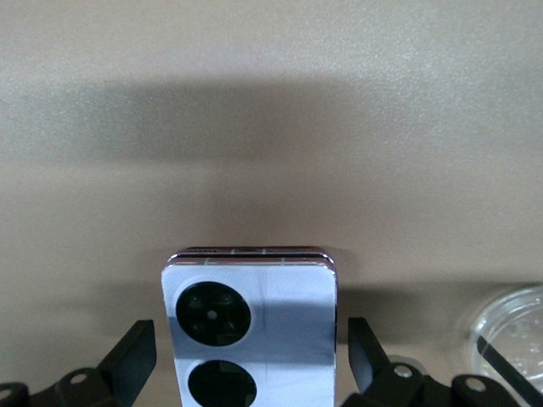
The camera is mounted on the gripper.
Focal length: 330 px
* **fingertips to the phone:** 0.034 m
